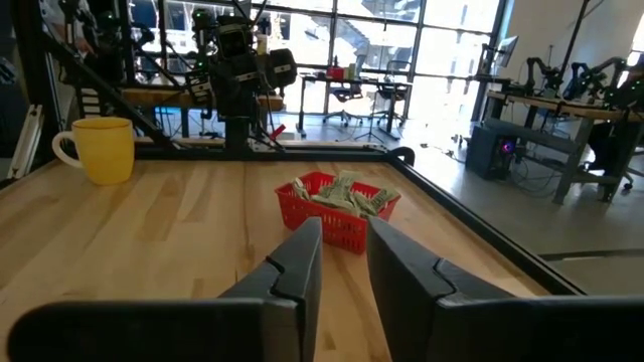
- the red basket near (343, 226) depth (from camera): 41.4 centimetres
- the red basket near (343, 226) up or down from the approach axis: down
